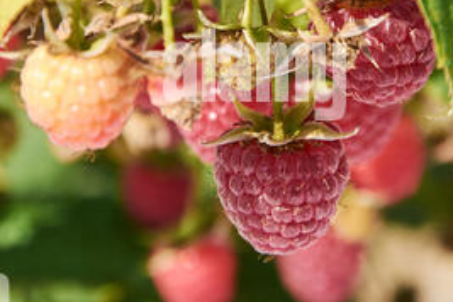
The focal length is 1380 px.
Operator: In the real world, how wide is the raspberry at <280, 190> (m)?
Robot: The raspberry at <280, 190>: about 0.018 m.
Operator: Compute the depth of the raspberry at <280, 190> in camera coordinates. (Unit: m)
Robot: I'd say 0.191 m.
